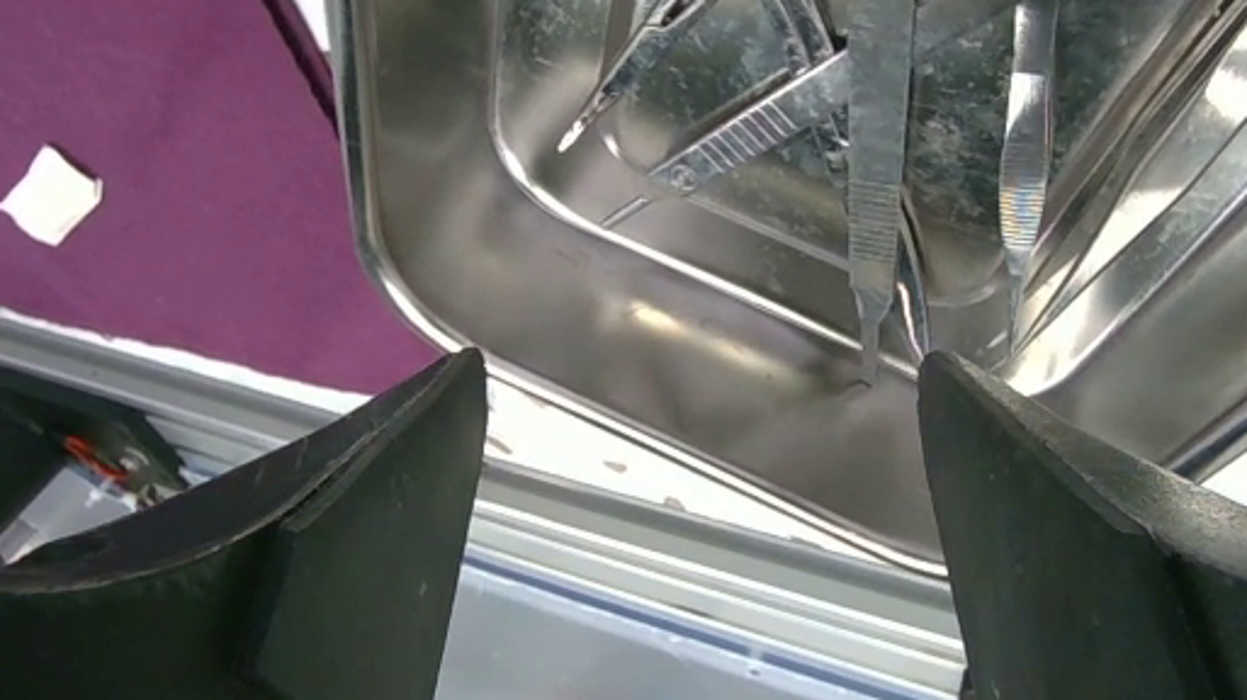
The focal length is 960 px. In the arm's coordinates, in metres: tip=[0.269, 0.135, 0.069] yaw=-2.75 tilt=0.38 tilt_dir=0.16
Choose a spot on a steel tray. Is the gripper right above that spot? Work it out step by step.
Steel tray: pixel (399, 144)
Where the gripper would land: (811, 148)
Error right in the image ≈ -0.076 m
Error up in the image ≈ 0.000 m
Image right, in the arm's axes = (cos(yaw), sin(yaw)) = (cos(-2.75), sin(-2.75)) = (-0.924, -0.382)
Image up, in the arm's axes = (-sin(yaw), cos(yaw)) = (0.382, -0.924)
Move = error right * image right + error up * image up = -0.076 * (-0.924, -0.382) + 0.000 * (0.382, -0.924) = (0.070, 0.029) m
Target = tip + move = (0.269, 0.135) + (0.070, 0.029) = (0.339, 0.164) m
Distance to move = sqrt(0.070^2 + 0.029^2) = 0.076 m
Lined up (within 0.02 m)? 0.076 >= 0.02, so no
